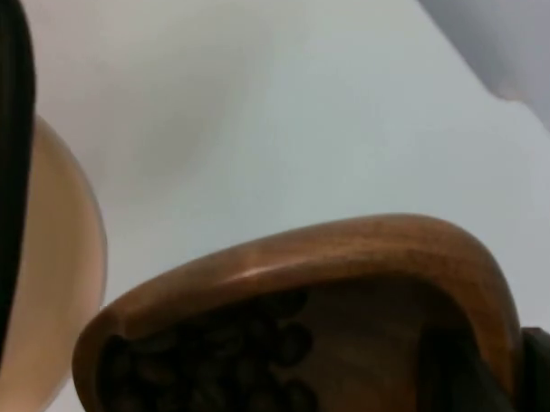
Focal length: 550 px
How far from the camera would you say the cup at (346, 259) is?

The cup at (346, 259) lies at roughly 10.8 cm from the camera.

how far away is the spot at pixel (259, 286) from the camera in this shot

The spot at pixel (259, 286) has a depth from the camera of 11.1 cm.

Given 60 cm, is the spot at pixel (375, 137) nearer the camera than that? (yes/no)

Yes

